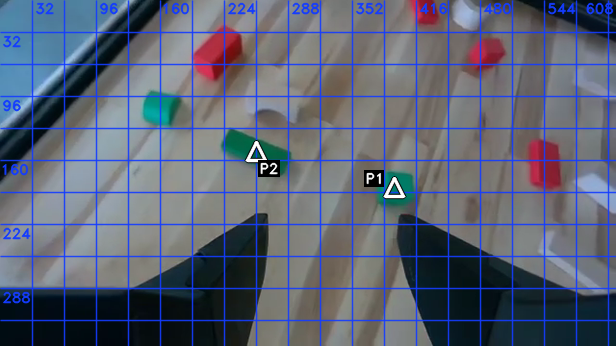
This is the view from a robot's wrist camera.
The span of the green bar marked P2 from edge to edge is 1.2 inches.
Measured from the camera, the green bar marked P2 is 13.7 inches away.
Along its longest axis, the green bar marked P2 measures 3.1 inches.
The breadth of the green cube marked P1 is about 1.6 inches.
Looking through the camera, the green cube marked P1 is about 13.3 inches away.
